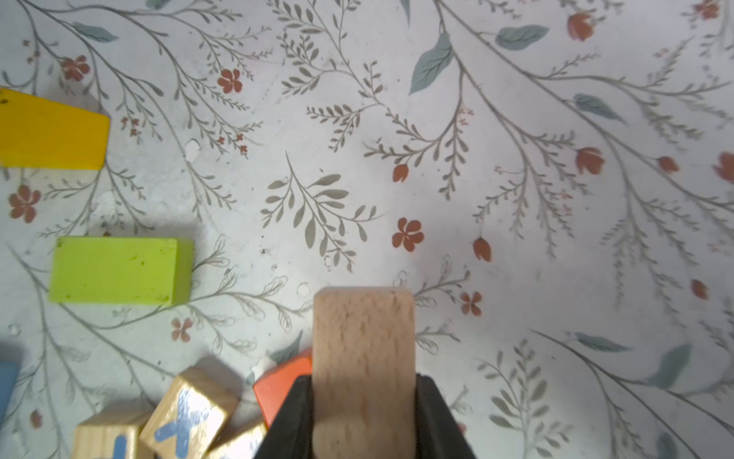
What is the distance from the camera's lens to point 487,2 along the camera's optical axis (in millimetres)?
176

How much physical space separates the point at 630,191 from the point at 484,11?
0.404ft

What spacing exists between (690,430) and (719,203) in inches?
4.26

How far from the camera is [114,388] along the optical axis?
157 millimetres

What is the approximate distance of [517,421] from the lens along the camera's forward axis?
15.4cm

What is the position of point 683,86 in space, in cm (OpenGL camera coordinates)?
(17.6, 7.5, -17.0)

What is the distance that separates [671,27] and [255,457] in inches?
10.70

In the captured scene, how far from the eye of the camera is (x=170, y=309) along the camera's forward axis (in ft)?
0.525

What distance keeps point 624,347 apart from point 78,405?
0.274m

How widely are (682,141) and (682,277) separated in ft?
0.226

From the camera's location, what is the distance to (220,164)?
167mm

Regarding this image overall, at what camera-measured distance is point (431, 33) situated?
0.572 ft

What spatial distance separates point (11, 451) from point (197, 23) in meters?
0.228

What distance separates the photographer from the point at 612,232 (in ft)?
0.534

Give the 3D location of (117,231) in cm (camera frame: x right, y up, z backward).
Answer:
(-13.3, -0.1, -16.4)

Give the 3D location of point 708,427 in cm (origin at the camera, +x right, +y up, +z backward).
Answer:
(16.4, -8.9, -15.3)

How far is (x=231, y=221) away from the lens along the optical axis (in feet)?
0.539

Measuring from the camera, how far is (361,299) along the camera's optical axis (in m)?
0.088
